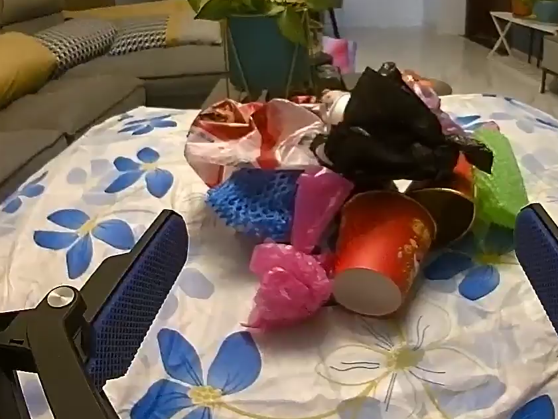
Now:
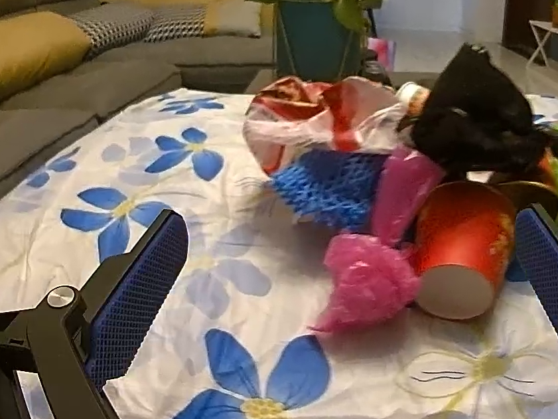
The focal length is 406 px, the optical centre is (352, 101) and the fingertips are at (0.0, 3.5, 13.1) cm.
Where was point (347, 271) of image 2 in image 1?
[267, 276]
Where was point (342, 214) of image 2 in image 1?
[268, 225]
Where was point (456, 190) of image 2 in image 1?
[371, 199]
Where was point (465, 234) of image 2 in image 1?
[376, 239]
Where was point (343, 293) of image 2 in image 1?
[264, 295]
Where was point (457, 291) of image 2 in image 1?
[368, 291]
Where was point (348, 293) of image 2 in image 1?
[268, 294]
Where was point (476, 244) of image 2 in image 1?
[386, 248]
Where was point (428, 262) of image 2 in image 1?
[341, 266]
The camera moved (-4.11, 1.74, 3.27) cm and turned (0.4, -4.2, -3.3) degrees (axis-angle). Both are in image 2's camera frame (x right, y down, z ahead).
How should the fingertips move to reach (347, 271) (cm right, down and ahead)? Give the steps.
Same point in image 1: (267, 276)
Lens distortion: too large to triangulate
Depth ≈ 21.9 cm
Right of the camera ≈ -0.3 cm
Down from the camera ≈ 9.8 cm
From the fingertips = (right, down, depth) − fingertips = (-0.3, 9.8, 21.9) − (0.0, 3.5, 13.1) = (-0.3, 6.3, 8.8) cm
Would closing now pinch that exact spot? no
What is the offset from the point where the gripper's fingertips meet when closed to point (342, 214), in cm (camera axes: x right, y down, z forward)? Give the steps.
Same point in image 1: (268, 225)
Lens distortion: too large to triangulate
Depth ≈ 26.8 cm
Right of the camera ≈ -0.7 cm
Down from the camera ≈ 7.7 cm
From the fingertips = (right, down, depth) − fingertips = (-0.7, 7.7, 26.8) − (0.0, 3.5, 13.1) = (-0.7, 4.2, 13.7) cm
Would closing now pinch that exact spot? no
